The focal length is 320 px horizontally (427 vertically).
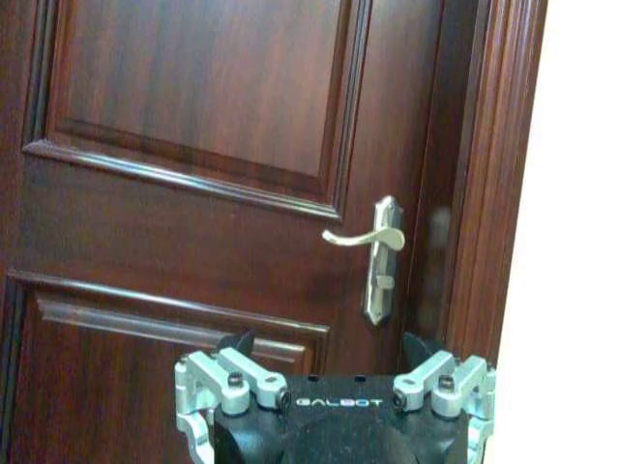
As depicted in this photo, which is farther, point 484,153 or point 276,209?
point 276,209

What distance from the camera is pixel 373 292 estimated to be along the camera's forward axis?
1.614 feet

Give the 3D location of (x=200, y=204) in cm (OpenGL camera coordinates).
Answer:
(-16.6, 3.5, -46.6)

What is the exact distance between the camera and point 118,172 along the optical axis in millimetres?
447

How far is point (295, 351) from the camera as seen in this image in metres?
0.496

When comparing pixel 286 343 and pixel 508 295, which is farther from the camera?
pixel 286 343

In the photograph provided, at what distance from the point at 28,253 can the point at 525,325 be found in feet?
2.260

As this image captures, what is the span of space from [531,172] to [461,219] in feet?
0.385

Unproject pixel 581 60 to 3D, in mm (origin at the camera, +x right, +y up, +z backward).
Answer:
(359, 176, -419)

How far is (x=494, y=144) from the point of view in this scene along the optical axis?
38.9 centimetres

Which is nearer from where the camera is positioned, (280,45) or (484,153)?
(484,153)

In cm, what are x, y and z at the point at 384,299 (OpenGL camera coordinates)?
(11.1, -7.4, -49.2)

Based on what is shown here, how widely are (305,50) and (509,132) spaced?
0.290 metres

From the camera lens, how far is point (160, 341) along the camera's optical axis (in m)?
0.470

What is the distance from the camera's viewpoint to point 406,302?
493 mm

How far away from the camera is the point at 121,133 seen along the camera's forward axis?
17.49 inches

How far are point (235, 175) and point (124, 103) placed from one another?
0.554 ft

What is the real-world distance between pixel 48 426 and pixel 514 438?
25.99 inches

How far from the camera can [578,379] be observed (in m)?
0.436

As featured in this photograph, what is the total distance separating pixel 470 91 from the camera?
404 mm

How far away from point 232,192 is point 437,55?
0.353 m
